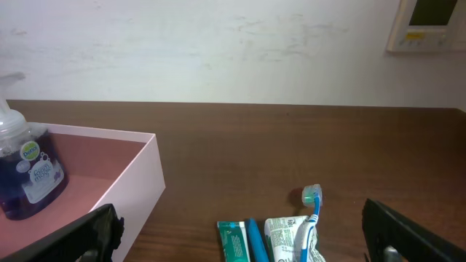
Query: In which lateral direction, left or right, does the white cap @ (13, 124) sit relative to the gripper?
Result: left
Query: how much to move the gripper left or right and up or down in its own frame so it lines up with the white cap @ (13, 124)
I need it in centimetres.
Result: left 24.9, down 3.4
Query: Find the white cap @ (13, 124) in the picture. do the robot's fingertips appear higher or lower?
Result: lower
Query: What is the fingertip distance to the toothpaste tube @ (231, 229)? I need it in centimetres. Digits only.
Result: 19.8
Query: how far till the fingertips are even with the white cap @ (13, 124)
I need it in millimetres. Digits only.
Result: 171
